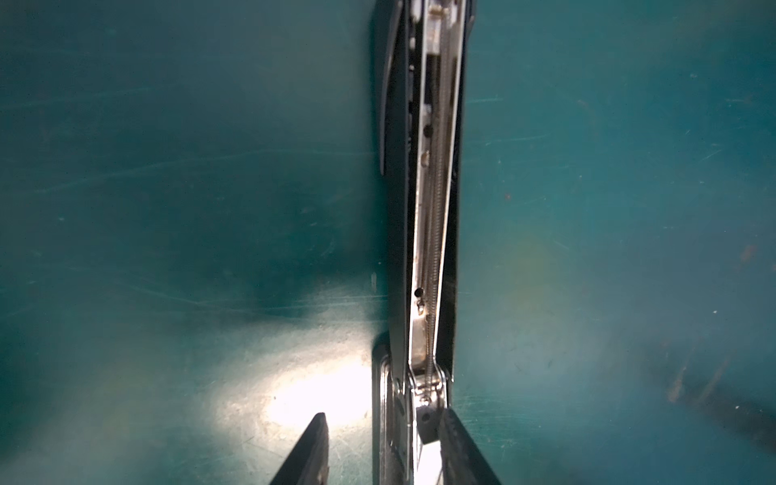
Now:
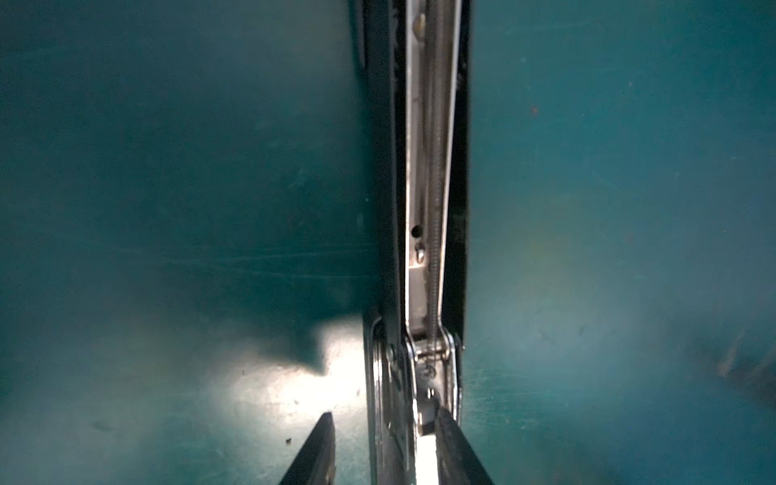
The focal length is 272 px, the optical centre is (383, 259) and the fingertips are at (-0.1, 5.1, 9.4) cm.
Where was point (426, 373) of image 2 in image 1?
[423, 401]
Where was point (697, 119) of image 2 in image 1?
[633, 199]
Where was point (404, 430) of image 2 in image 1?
[405, 447]
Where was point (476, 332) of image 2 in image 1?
[463, 365]
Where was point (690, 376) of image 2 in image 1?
[644, 401]
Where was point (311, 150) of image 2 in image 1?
[339, 228]
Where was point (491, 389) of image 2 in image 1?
[475, 413]
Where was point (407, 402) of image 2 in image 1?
[407, 424]
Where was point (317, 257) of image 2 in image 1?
[339, 307]
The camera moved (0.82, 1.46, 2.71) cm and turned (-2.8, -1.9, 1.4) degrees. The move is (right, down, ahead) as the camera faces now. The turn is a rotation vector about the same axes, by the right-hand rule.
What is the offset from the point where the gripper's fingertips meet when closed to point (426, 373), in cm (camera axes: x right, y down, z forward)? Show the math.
Same point in image 1: (423, 401)
Lens distortion: small, but non-square pixels can throw off triangulation
Depth by eye ≈ 9.5 cm
Right of the camera ≈ 1.5 cm
Down from the camera ≈ 3.7 cm
From the fingertips = (right, down, depth) − fingertips = (1.5, 3.7, 9.5) − (-0.1, 5.1, 9.4) = (1.6, -1.4, 0.1) cm
Is that point where the fingertips would close? maybe
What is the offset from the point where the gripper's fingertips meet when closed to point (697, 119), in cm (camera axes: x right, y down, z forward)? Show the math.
Same point in image 1: (633, 199)
Lens distortion: small
Without the rotation = (633, 199) rotated by (2.8, 1.9, -1.4) degrees = (652, 176)
Disparity in y = 176 − 119 = 57 px
Pixels from centre = 176 − 259 = -83 px
Depth = (focal length × move down − pixels from centre × move ahead) ÷ disparity = (272 × 1.46 − (-83) × 2.71) ÷ 57 = (397.12 − (-224.93)) ÷ 57 = 622.05 ÷ 57 = 10.9 cm
Right of the camera ≈ 12.6 cm
Down from the camera ≈ -5.3 cm
From the fingertips = (right, down, depth) − fingertips = (12.6, -5.3, 10.9) − (-0.1, 5.1, 9.4) = (12.7, -10.4, 1.5) cm
Is that point where the fingertips would close? no
